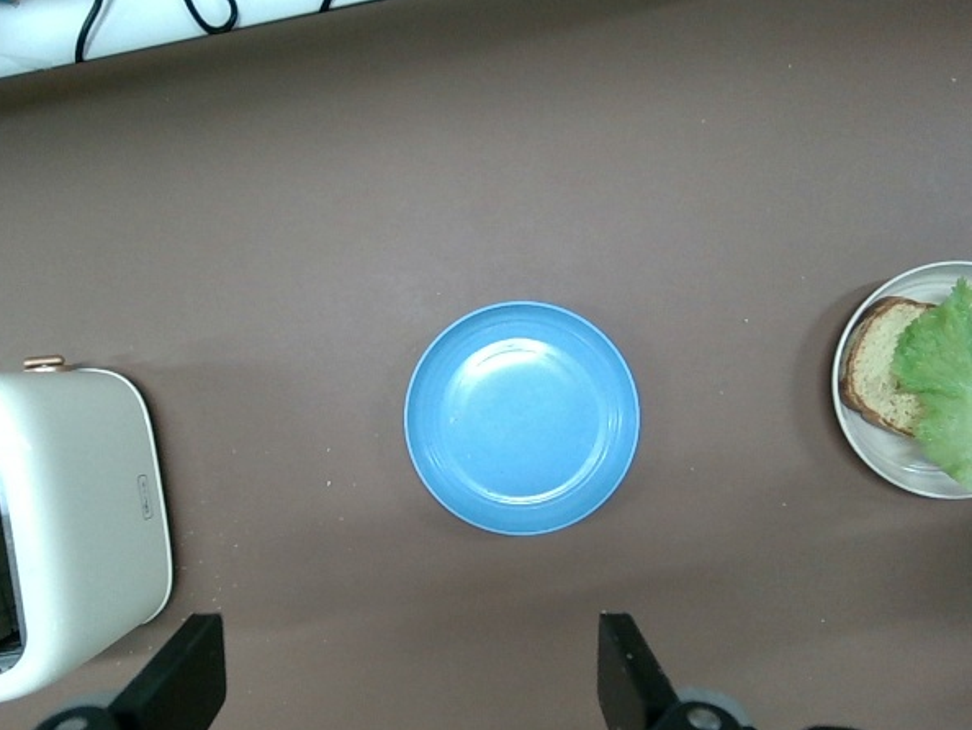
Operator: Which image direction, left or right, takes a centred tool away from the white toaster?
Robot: right
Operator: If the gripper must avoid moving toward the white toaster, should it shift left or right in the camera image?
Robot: right
